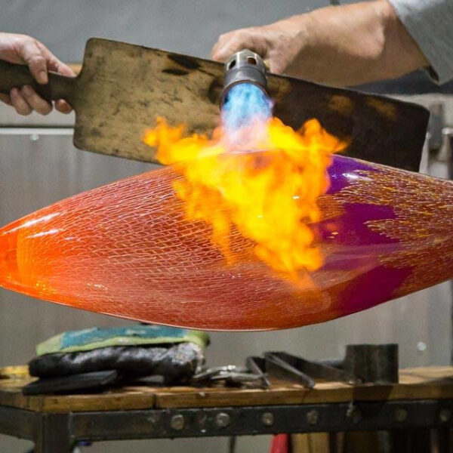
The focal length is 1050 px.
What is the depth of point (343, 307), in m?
1.15
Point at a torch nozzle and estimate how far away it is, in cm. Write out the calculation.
Pixel: (244, 72)
Edges: (220, 95), (262, 60)
Size in the image = √((262 - 220)² + (95 - 60)²) = 55 px
Actual size ≈ 6.0 cm
Distance from the camera = focal length · actual size / size in the image = 1050 · 6.0 / 55 = 114.5 cm
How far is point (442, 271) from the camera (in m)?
1.12
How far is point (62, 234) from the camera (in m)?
1.04
